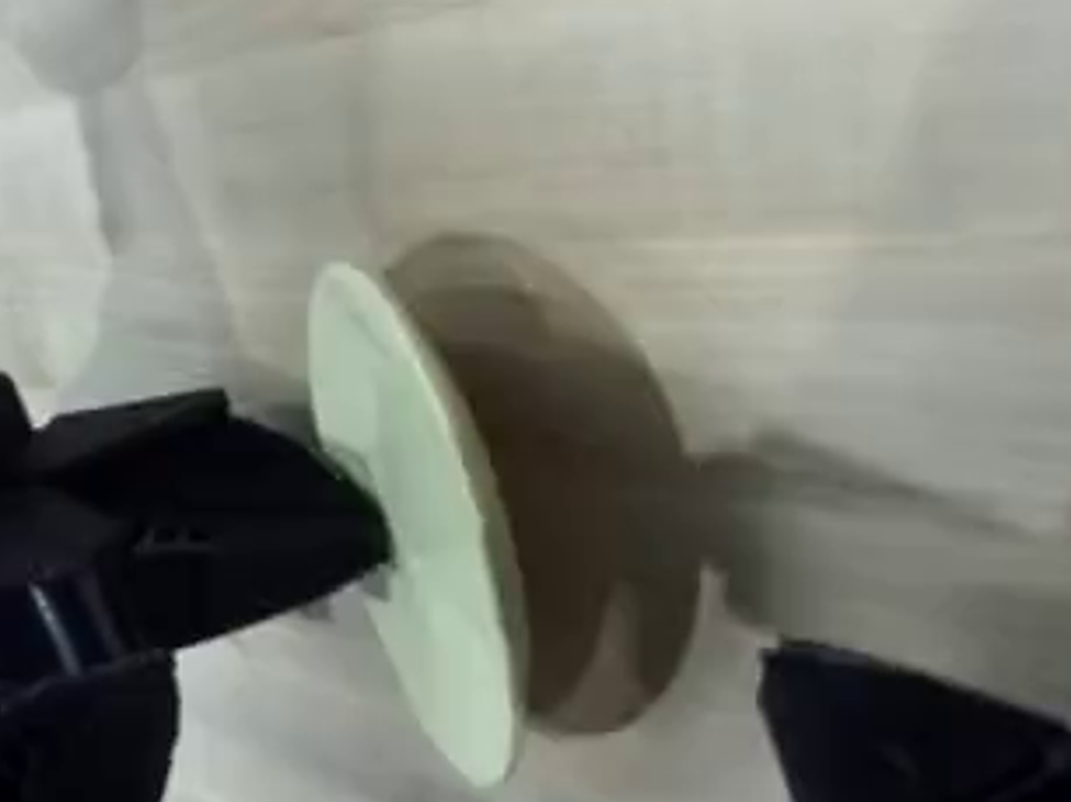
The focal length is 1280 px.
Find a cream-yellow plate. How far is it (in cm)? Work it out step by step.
Position in the image: (467, 705)
Opposite edges: (356, 271), (499, 784)
Span in the image = √((499 − 356)² + (784 − 271)²) = 533 px
True span ≈ 10.5 cm
Depth = focal length × true span ÷ span in the image = 1280 × 10.5 ÷ 533 = 25.2 cm
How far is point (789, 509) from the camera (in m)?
0.23
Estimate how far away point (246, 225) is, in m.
0.33
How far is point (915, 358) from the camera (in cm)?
20.0
